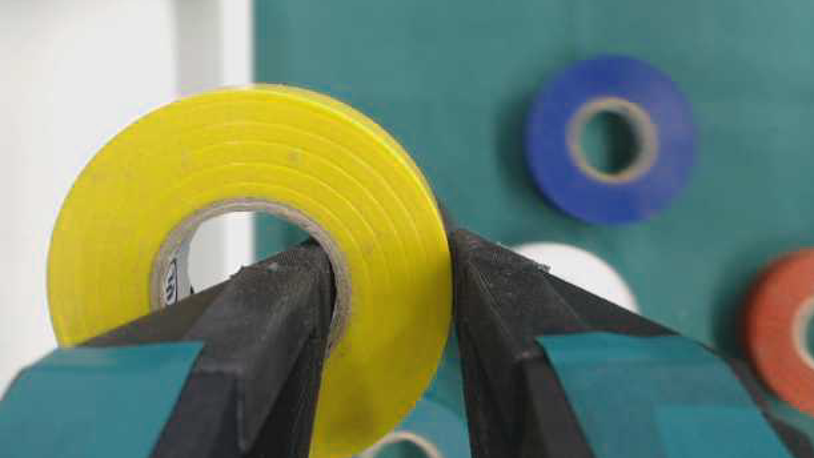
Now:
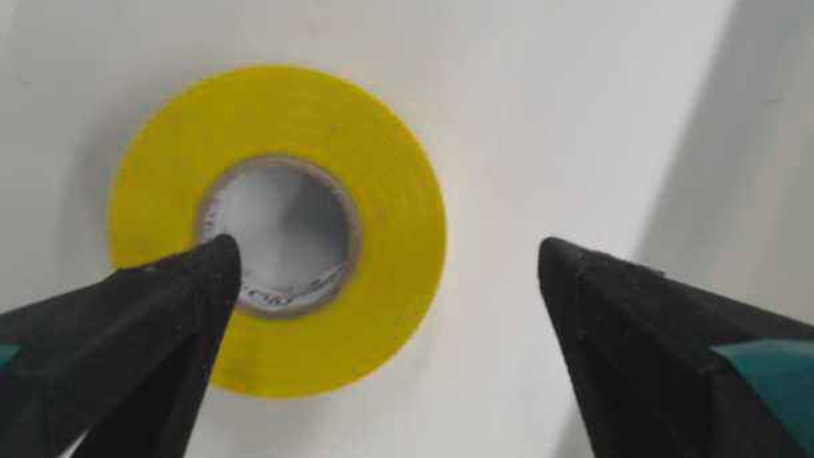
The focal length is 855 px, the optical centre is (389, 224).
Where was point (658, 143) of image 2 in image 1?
hidden
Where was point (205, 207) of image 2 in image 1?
moved
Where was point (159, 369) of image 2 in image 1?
on the gripper
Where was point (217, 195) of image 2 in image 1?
moved
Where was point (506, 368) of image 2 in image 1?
hidden
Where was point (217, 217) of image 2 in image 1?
moved
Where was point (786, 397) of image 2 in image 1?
on the gripper
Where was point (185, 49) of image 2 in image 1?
out of view
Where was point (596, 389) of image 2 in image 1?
on the gripper
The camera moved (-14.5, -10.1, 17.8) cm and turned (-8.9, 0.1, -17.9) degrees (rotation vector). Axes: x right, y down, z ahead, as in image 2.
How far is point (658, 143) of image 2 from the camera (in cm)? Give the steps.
Same point in image 1: hidden, so can't triangulate
Depth ≈ 21.1 cm
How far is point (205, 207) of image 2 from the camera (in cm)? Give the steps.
Same point in image 1: it moved, so can't triangulate
Depth ≈ 19.2 cm
